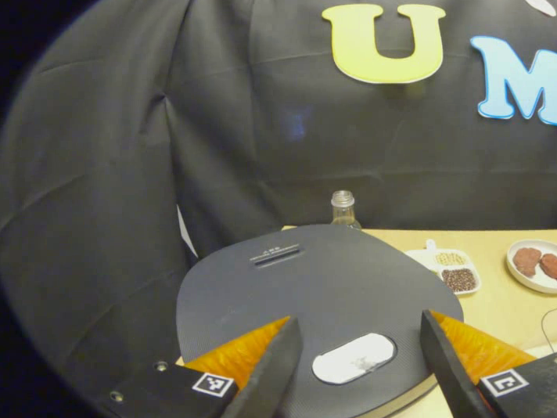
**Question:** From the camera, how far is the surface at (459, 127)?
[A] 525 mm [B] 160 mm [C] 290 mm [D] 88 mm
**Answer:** A

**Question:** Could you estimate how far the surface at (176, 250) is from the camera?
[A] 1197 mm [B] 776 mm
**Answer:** B

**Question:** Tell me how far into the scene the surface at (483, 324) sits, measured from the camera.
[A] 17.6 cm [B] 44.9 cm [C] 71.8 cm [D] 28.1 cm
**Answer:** D

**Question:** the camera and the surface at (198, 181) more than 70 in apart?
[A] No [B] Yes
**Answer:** A

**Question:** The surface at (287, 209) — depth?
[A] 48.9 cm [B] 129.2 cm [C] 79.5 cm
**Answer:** C

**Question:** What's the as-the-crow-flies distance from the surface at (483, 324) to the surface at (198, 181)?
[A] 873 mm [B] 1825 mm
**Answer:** A

